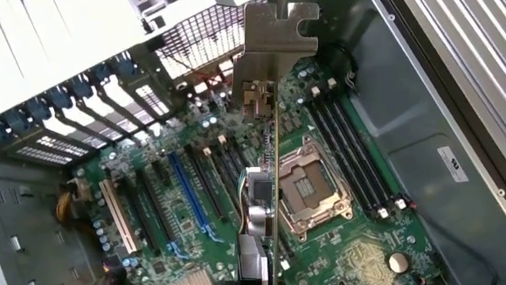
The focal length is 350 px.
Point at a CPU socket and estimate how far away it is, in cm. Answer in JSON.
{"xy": [315, 194], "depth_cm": 37.3}
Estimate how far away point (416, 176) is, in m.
0.327
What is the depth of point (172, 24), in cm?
25.3
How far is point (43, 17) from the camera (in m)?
0.458
